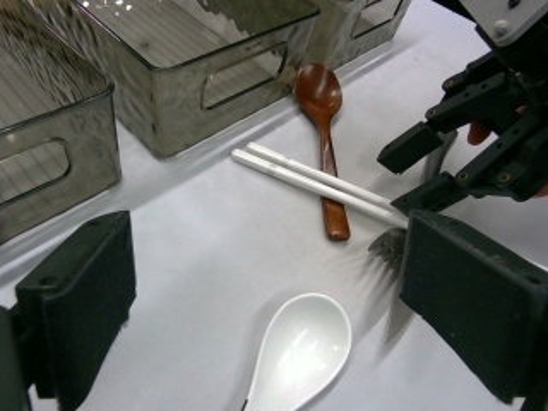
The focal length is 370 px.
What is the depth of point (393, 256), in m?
0.247
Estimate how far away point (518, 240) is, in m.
0.276
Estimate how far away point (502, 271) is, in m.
0.069
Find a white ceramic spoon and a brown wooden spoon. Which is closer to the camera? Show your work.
White ceramic spoon: pixel (307, 341), depth ≈ 19.7 cm
Brown wooden spoon: pixel (319, 96), depth ≈ 31.8 cm
Depths: 19.7 < 31.8
Closer to the camera: white ceramic spoon
